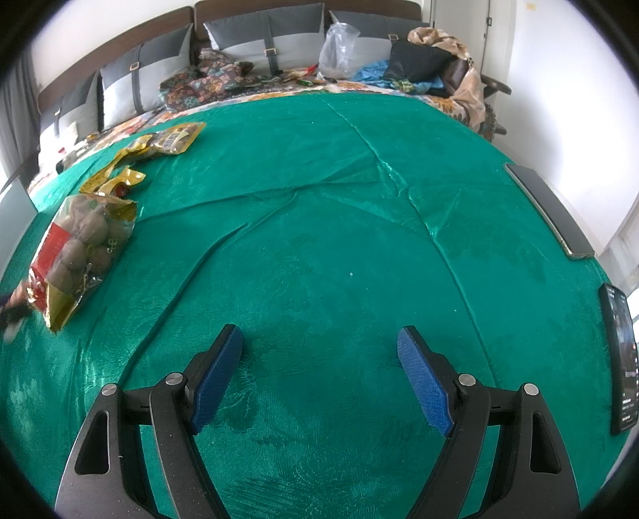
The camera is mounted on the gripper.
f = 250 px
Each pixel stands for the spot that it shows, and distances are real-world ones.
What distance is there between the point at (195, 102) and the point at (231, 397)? Around 100.4 centimetres, point to point.
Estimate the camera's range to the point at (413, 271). Close to 14.9 centimetres.
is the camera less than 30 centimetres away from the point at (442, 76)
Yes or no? No.
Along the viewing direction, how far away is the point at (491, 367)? It's 10.6 centimetres away.
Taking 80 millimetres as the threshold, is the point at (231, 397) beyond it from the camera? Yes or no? Yes.
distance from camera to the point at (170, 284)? Estimated at 14.5 centimetres.
